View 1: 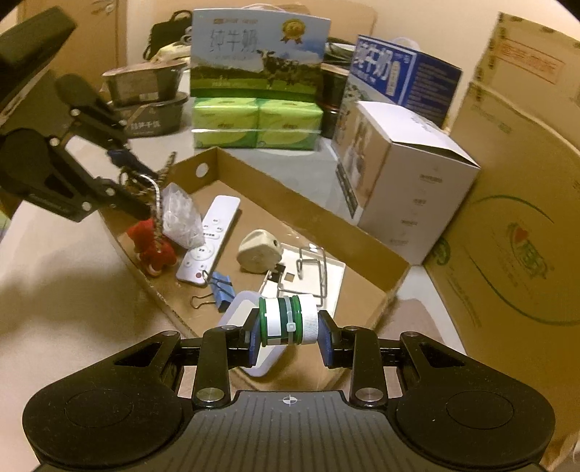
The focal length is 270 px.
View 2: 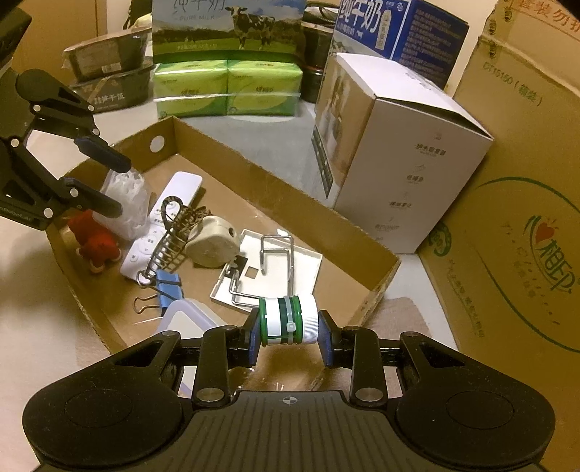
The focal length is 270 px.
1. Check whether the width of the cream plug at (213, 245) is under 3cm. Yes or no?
no
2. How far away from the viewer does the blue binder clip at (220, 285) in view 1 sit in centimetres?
29cm
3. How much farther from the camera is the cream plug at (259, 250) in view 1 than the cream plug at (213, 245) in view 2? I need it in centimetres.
6cm
